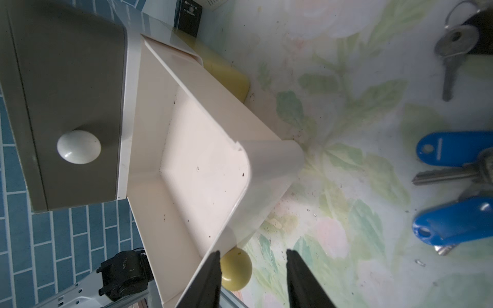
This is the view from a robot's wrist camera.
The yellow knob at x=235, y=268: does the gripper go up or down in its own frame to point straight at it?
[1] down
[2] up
1
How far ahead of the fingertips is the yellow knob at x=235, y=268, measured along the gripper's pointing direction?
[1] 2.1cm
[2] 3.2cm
1
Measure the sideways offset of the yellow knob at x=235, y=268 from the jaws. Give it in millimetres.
10mm left.
